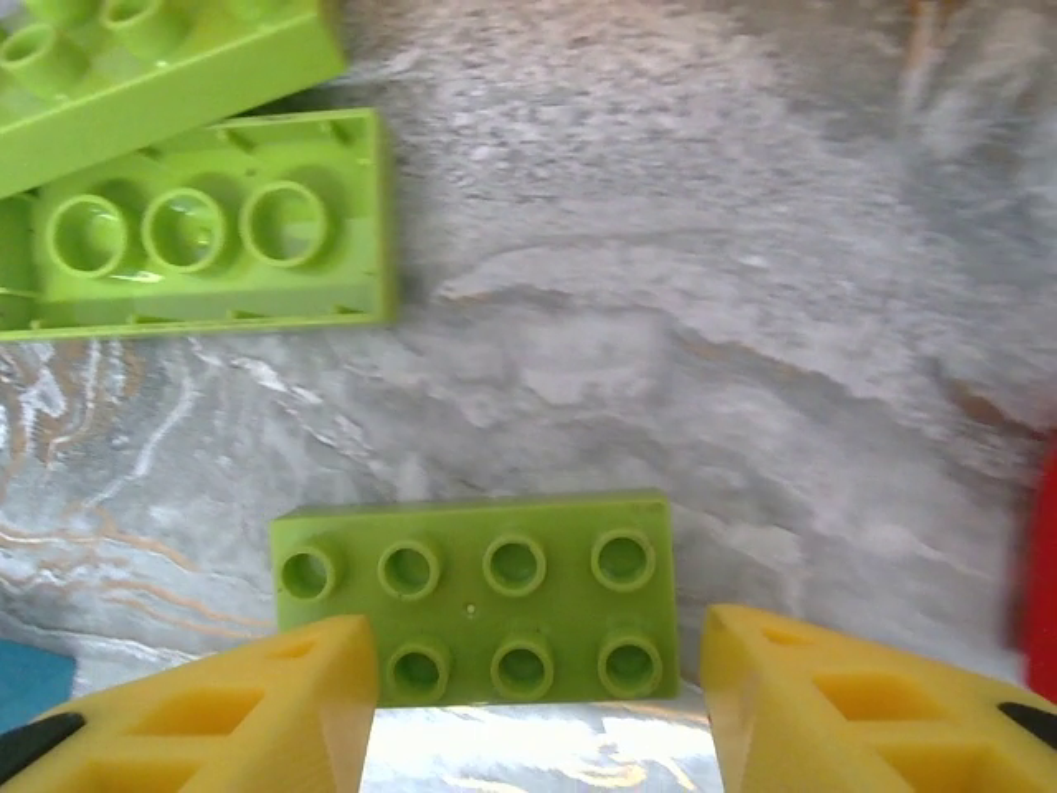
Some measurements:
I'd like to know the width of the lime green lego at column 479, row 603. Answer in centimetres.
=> 3.0 centimetres
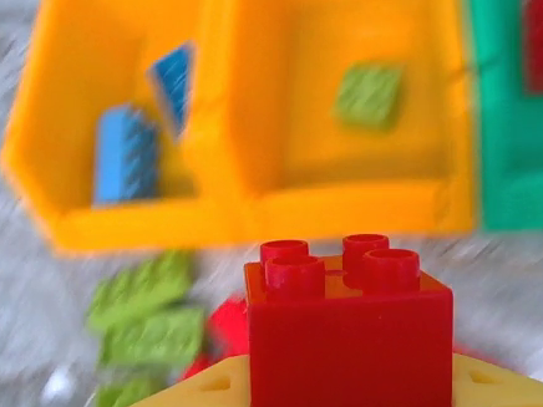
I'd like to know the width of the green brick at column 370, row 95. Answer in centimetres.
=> 3.5 centimetres
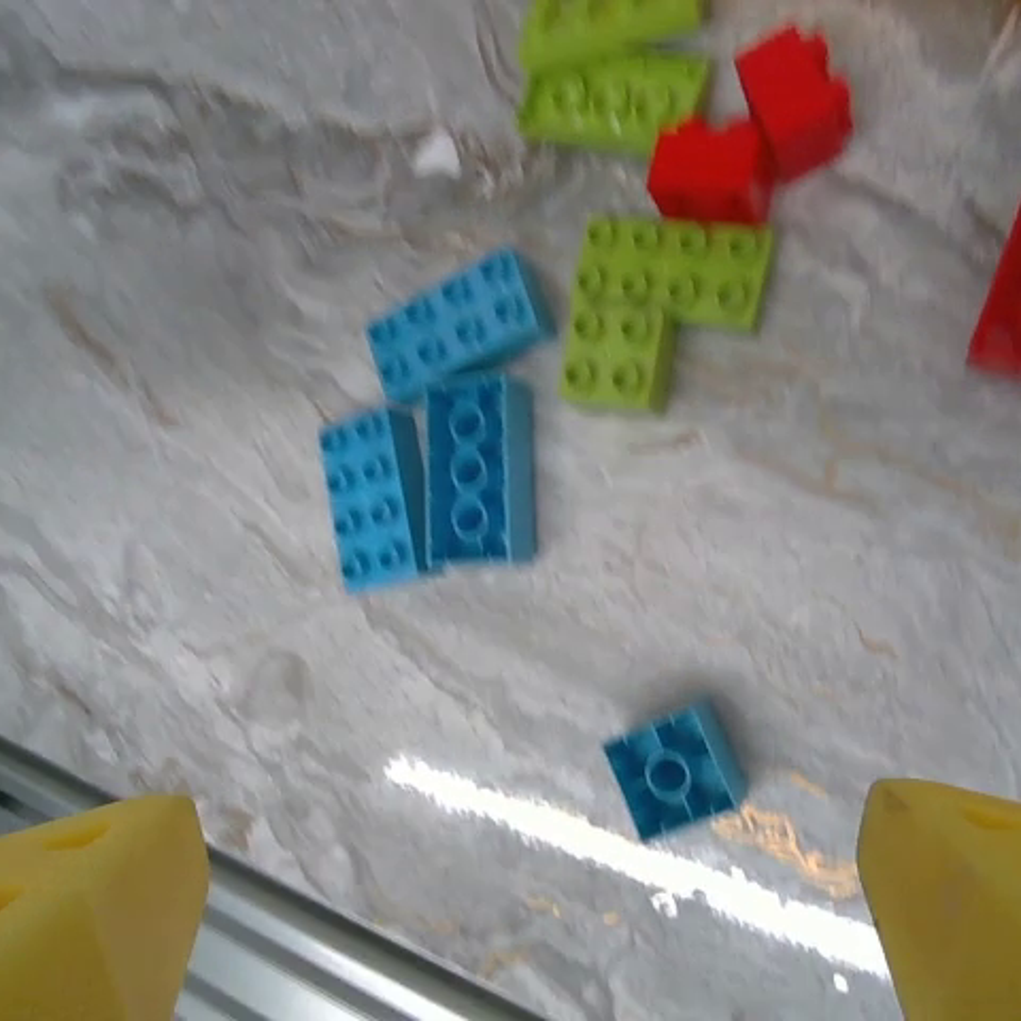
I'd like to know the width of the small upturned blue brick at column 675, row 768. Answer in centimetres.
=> 3.7 centimetres
